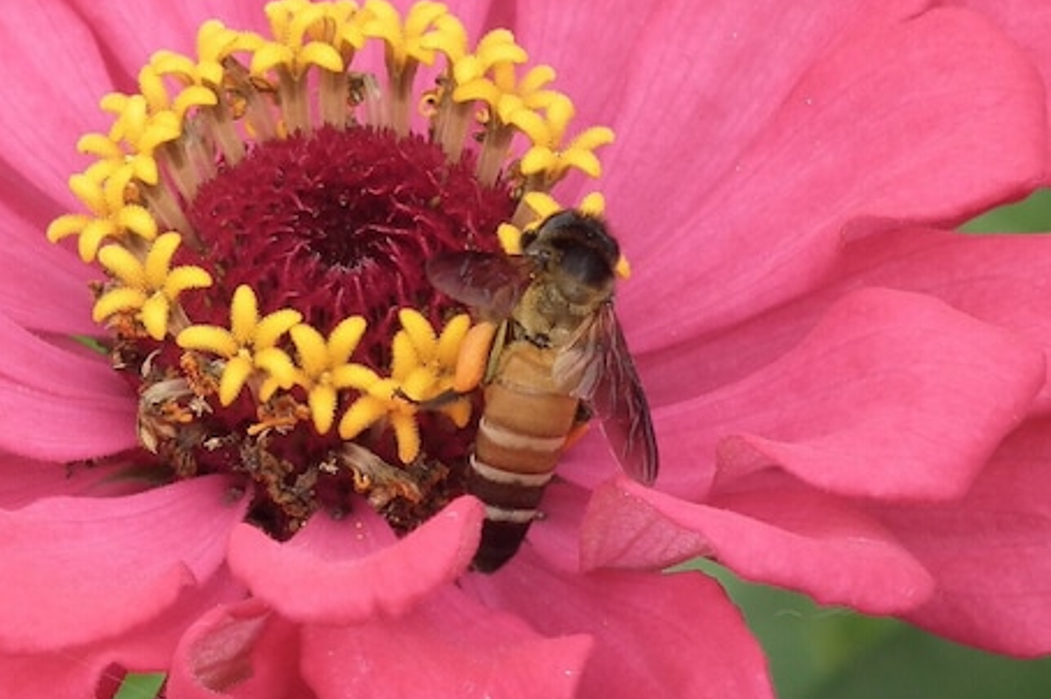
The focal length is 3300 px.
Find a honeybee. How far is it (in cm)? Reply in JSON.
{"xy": [545, 366], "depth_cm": 13.9}
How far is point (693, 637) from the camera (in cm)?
13.3
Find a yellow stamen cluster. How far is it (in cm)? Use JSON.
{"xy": [281, 107], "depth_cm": 16.5}
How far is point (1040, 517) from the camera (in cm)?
13.9
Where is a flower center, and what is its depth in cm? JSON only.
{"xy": [318, 248], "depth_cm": 15.4}
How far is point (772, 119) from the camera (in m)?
0.157
